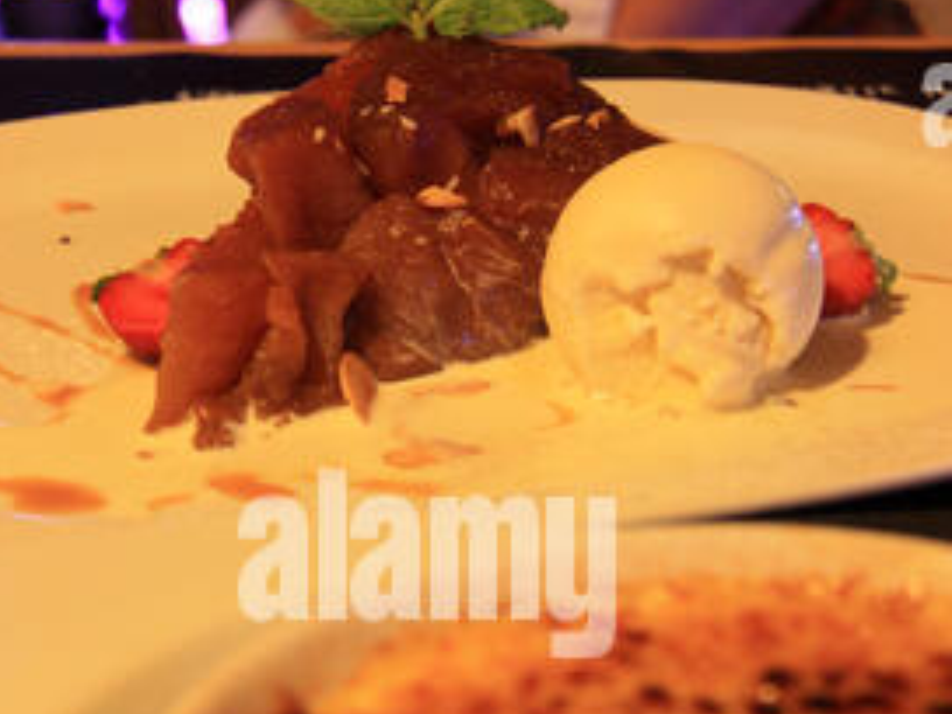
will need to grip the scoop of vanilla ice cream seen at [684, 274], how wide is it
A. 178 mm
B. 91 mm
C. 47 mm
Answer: C.
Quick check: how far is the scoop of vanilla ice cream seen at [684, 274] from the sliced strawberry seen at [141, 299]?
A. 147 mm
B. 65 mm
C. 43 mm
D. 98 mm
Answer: D.
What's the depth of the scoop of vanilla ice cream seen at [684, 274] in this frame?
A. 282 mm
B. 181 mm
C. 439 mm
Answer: C.
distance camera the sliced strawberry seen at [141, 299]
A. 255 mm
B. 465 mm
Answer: B.
